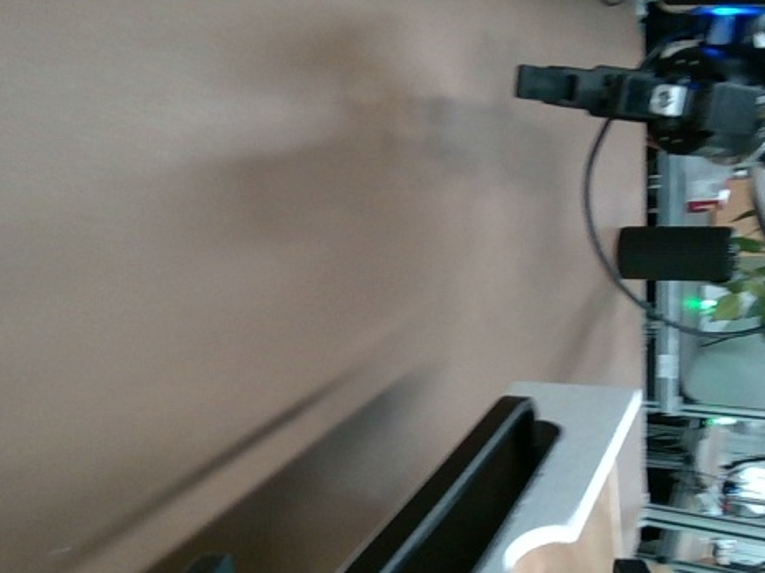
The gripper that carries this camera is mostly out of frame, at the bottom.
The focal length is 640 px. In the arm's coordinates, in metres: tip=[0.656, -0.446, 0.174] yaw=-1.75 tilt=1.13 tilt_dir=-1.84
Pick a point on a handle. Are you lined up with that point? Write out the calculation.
Handle: pixel (428, 560)
Going straight down, the gripper lands at: (2, 463)
Error right in the picture ≈ 0.044 m
Error up in the picture ≈ -0.026 m
Picture right, in the arm's axes = (cos(yaw), sin(yaw)) = (cos(-1.75), sin(-1.75)) = (-0.178, -0.984)
Picture up, in the arm's axes = (-sin(yaw), cos(yaw)) = (0.984, -0.178)
Move = error right × picture right + error up × picture up = 0.044 × (-0.178, -0.984) + (-0.026) × (0.984, -0.178) = (-0.033, -0.039) m
Goal = tip + move = (0.656, -0.446) + (-0.033, -0.039) = (0.623, -0.485) m
Length of the move = √((-0.033)² + (-0.039)²) = 0.051 m
Lined up (within 0.02 m)? 0.051 ≥ 0.02, so no
